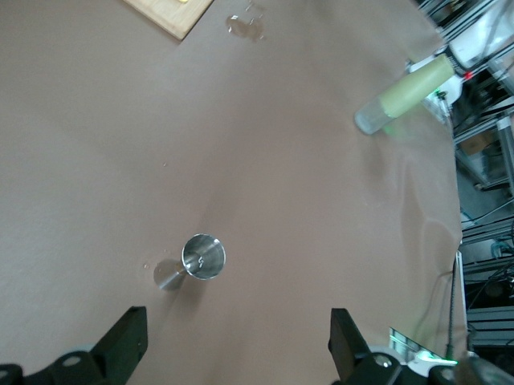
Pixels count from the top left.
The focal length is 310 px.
From the hand's current position, the metal jigger near x=203, y=257 is to the left.
The fingertips would come level with the metal jigger near x=203, y=257 after a forward move of 169 millimetres.
